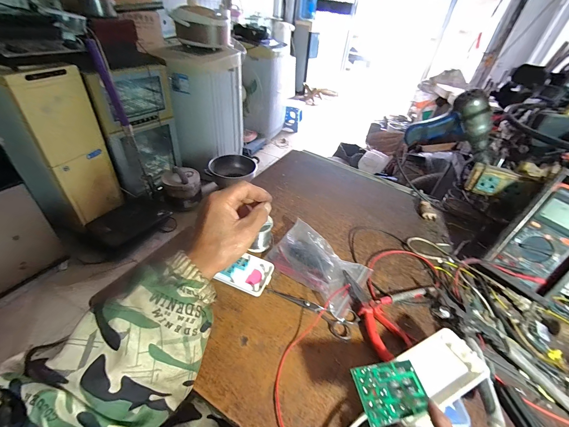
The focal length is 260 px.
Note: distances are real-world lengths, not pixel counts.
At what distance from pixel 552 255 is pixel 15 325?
183.1 cm

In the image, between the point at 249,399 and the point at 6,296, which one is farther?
the point at 6,296

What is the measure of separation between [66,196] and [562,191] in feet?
5.441

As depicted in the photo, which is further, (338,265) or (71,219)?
(71,219)

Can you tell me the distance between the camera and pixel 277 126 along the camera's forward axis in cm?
267.1

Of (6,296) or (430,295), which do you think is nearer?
(430,295)

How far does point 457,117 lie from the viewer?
1.700 feet

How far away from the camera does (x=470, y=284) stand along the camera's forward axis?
18.32 inches

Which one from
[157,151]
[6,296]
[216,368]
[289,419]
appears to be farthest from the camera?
[157,151]

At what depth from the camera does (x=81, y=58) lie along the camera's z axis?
1092mm

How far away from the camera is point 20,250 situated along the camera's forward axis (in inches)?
43.56

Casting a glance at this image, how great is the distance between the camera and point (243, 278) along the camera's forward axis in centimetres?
41.2

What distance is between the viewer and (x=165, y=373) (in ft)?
0.890

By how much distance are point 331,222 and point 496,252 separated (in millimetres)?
294

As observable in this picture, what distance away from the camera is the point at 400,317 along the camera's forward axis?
40.4 cm

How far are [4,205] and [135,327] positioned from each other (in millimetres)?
1209

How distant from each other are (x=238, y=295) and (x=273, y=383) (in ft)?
0.416

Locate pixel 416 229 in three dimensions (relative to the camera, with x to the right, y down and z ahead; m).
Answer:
(0.283, 0.034, 0.566)

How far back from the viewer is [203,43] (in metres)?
1.639

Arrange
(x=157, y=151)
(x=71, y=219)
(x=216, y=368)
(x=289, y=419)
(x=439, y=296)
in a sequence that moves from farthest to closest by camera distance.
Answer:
(x=157, y=151)
(x=71, y=219)
(x=439, y=296)
(x=216, y=368)
(x=289, y=419)

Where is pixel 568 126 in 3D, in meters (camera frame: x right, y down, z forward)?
(0.485, -0.150, 0.451)

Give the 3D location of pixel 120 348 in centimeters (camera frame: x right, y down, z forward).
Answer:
(-16.2, 13.3, 26.1)

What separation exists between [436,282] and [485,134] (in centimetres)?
32.2
